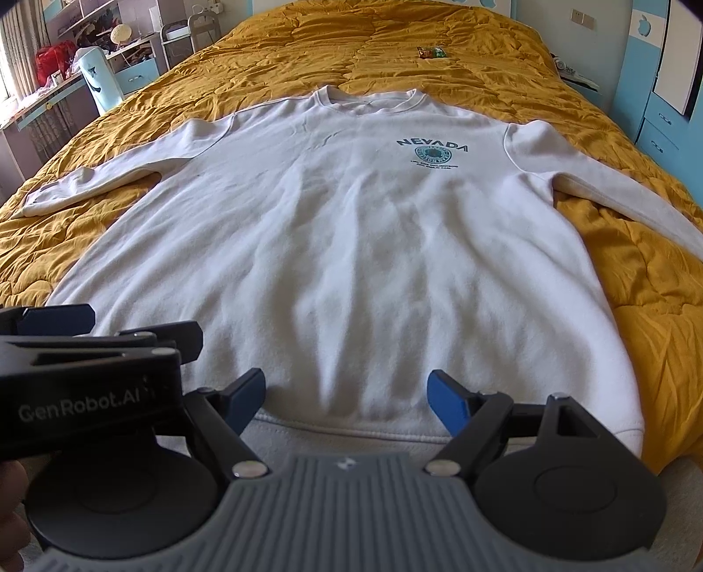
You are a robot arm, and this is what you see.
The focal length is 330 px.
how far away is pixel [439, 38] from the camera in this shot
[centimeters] 104.1cm or so.
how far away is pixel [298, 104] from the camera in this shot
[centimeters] 51.4cm or so.
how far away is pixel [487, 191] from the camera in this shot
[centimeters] 33.1cm or so.
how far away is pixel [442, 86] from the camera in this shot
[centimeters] 55.2cm or so.
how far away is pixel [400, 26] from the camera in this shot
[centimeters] 110.8cm or so.
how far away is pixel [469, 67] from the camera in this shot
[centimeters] 77.0cm or so.
